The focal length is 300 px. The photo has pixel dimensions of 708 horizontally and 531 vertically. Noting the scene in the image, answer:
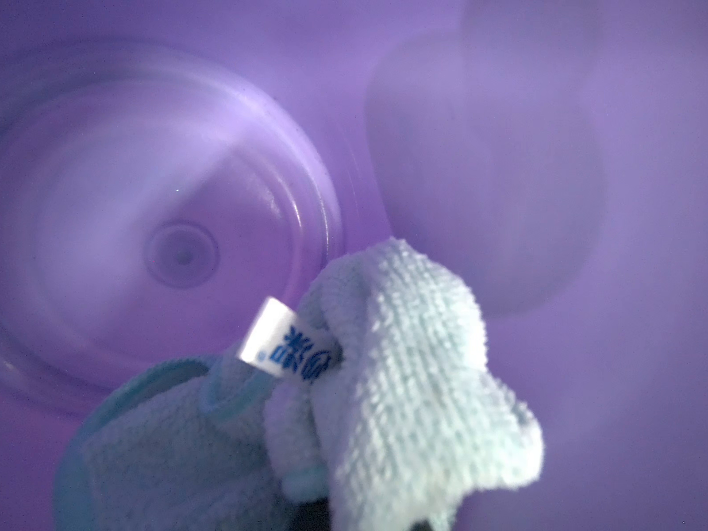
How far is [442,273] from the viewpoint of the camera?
0.073m

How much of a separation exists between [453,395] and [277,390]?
0.043 m

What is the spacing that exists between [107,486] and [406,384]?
3.30 inches

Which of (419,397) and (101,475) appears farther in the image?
(101,475)

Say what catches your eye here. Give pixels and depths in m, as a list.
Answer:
- cloth (405, 368): 0.060 m

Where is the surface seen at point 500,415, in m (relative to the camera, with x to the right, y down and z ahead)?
(0.029, 0.028, 0.058)

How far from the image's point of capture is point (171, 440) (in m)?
0.082

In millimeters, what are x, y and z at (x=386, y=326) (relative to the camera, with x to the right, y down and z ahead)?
(7, 12, 63)

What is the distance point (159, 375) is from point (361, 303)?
2.92 inches

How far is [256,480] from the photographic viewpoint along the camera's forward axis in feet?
0.257

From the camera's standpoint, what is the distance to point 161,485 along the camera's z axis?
0.261ft

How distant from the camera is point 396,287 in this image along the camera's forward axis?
6.8 centimetres

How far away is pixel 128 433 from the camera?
8.3 cm

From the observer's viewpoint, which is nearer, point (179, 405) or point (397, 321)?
point (397, 321)

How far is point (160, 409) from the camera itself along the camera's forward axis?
0.085 meters

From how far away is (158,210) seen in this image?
120mm

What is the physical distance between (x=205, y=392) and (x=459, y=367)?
67mm
